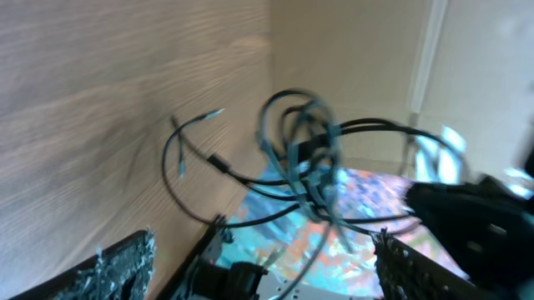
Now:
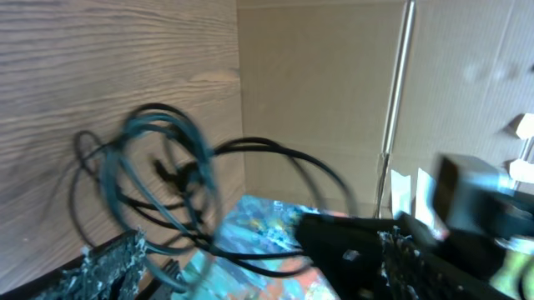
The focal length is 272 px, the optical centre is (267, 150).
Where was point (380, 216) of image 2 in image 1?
[407, 173]
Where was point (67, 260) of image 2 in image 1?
[146, 211]
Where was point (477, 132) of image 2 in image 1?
[510, 88]
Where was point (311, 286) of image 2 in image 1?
[335, 240]
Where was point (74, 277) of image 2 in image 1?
on the gripper
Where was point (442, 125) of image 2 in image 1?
[474, 83]
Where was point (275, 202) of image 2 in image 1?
hidden
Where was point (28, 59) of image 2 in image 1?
[110, 32]
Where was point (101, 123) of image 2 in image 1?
[163, 91]
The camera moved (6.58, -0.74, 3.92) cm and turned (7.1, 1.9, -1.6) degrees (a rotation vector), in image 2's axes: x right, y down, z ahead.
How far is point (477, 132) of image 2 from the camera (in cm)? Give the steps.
Match in image 1: (510, 88)
Lens distortion: small
Corrected for the turn = (510, 88) rotated by (-7.1, -1.9, 1.6) degrees = (491, 130)
Disparity in x = 491 - 477 = 14 px
Pixels from centre = 491 - 267 = 224 px
Depth = (focal length * move right - pixels from centre * move ahead) / disparity = (272 * 6.58 - 224 * 3.92) / 14 = (1789.76 - 878.08) / 14 = 911.68 / 14 = 65.1 cm
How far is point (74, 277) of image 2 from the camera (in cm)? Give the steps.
Match in image 1: it moves with the camera, so can't triangulate
Depth ~ 6.2 cm
